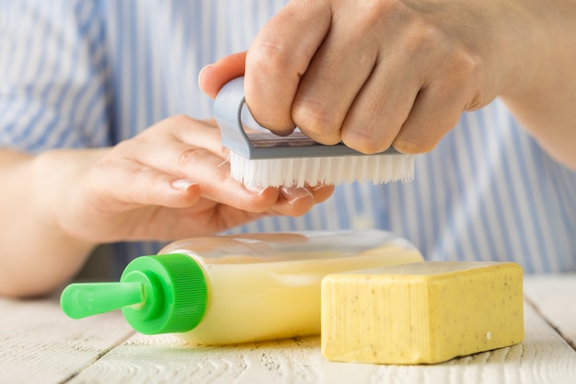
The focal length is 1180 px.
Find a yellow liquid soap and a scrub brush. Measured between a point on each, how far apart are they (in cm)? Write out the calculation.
Yellow liquid soap: at (247, 282), depth: about 52.2 cm
Scrub brush: at (297, 153), depth: about 50.5 cm
Difference across the image: about 6.1 cm
Depth difference = 52.2 - 50.5 = 1.7 cm
Distance = sqrt(difference across the image^2 + depth difference^2) = sqrt(6.1^2 + 1.7^2) = 6.3 cm
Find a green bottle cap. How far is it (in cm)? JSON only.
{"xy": [146, 294], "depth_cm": 51.7}
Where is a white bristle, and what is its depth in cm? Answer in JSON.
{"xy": [320, 169], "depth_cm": 53.0}
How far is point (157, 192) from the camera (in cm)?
56.6
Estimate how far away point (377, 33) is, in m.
0.48
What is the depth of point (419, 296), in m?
0.48
